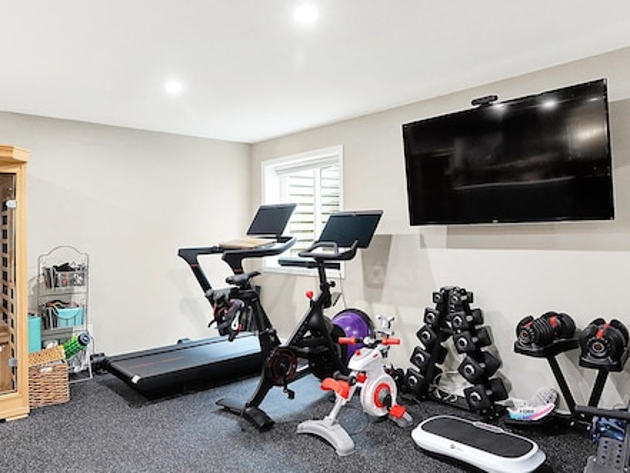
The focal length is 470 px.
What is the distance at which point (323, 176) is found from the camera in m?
5.30

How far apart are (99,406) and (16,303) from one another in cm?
104

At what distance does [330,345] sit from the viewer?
12.2ft

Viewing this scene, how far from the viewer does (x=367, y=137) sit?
4.63 meters

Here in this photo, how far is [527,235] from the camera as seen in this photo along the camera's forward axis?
3624 millimetres

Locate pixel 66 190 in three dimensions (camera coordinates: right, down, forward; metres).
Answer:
(-2.49, -0.46, 4.49)

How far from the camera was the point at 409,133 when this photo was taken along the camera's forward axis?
396 cm

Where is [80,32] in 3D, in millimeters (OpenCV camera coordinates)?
(-1364, -1187, 2609)

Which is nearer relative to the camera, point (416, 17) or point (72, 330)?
point (416, 17)

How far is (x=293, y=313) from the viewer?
539 centimetres

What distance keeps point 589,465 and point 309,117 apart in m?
3.61

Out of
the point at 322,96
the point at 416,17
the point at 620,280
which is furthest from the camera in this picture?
the point at 322,96

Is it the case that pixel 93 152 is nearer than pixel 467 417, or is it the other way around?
pixel 467 417

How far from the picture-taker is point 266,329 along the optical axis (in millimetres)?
3569

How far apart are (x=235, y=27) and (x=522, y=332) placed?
2645 mm

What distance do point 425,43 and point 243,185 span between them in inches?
135

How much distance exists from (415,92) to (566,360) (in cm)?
232

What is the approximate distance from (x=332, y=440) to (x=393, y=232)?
2.06m

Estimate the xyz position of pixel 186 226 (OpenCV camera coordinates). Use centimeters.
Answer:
(-152, -12, 539)

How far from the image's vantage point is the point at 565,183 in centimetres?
321

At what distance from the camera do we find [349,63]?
3288mm

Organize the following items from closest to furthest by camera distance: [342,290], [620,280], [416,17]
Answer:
[416,17] < [620,280] < [342,290]
